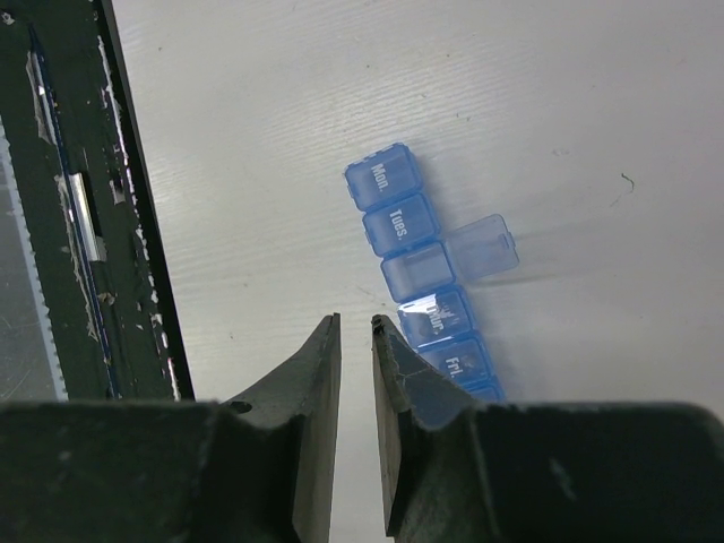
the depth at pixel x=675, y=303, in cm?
roughly 22.8 cm
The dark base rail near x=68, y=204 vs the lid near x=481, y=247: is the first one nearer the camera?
nope
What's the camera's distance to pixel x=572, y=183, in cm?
roughly 23.7 cm
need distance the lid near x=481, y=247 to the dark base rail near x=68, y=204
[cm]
roughly 31.7 cm
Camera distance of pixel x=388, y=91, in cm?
roughly 26.2 cm
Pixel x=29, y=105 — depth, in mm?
roughly 344 mm
